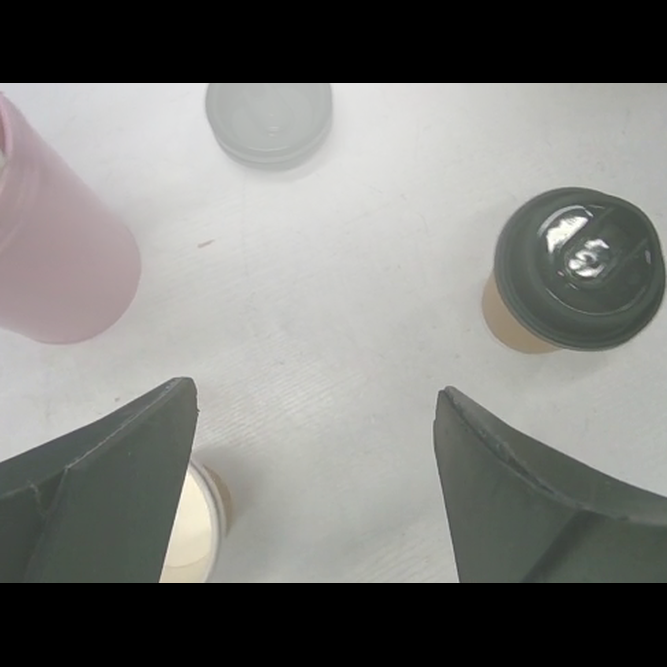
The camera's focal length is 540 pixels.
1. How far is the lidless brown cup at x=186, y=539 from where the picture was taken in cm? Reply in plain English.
32.4 centimeters or so.
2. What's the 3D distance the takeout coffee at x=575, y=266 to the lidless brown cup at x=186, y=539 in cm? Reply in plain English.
About 26.9 centimeters.
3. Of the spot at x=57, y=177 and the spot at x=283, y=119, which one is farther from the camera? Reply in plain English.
It would be the spot at x=283, y=119.
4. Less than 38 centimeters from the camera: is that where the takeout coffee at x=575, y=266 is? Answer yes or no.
Yes
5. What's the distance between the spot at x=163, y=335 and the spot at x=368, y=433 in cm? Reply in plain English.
It's about 15.5 centimeters.
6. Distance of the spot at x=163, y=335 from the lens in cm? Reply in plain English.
I'd estimate 37.1 centimeters.
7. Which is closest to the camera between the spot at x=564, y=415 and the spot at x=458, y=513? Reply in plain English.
The spot at x=458, y=513 is closer.
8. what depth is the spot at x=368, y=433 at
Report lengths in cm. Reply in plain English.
35.6 centimeters.
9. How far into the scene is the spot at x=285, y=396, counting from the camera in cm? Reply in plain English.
The camera is 36.1 centimeters from the spot at x=285, y=396.
